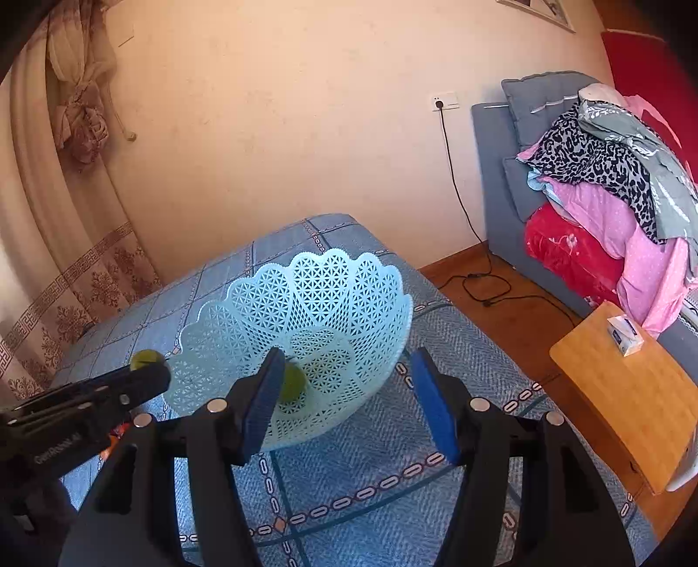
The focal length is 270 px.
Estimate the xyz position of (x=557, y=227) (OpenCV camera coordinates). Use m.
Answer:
(0.912, -0.245, 0.894)

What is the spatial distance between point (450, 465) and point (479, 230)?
5.005 feet

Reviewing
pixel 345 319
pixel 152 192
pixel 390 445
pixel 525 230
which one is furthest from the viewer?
pixel 525 230

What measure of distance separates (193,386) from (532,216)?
138.9cm

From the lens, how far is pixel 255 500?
134 mm

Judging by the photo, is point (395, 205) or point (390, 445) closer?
point (390, 445)

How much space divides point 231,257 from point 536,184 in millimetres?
1251

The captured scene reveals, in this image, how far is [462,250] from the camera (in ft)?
4.739

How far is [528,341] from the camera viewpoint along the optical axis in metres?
0.926

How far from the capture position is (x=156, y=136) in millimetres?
765

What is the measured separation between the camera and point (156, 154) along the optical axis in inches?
31.55

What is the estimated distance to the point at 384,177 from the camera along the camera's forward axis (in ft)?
3.734

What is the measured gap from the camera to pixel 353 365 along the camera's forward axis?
0.210 m

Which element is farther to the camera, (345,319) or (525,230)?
(525,230)

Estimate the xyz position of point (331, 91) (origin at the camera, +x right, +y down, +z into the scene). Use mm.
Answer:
(-68, -791, 897)

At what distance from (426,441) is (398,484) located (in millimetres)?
33

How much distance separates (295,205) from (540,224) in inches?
43.81

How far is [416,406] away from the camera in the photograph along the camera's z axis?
0.552ft

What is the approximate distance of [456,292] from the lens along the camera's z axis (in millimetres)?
1308

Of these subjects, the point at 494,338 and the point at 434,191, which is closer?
the point at 494,338

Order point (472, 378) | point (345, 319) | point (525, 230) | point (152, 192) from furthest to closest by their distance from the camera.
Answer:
point (525, 230), point (152, 192), point (345, 319), point (472, 378)

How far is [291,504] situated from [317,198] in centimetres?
110.8

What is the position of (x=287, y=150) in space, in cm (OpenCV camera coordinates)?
(-24.7, -54.2, 97.4)
